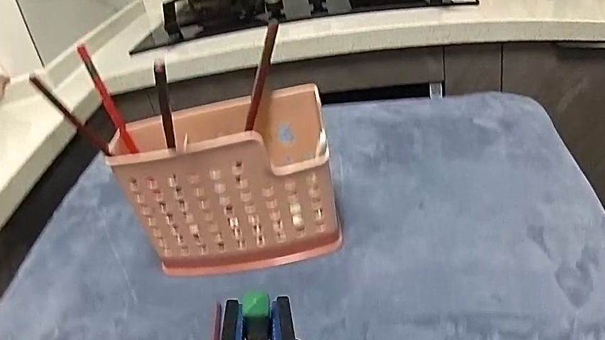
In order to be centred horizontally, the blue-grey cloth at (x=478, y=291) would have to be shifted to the left.
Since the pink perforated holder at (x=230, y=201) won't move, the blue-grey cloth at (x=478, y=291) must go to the left in the image to meet it.
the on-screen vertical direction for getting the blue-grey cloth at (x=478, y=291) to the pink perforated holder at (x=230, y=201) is up
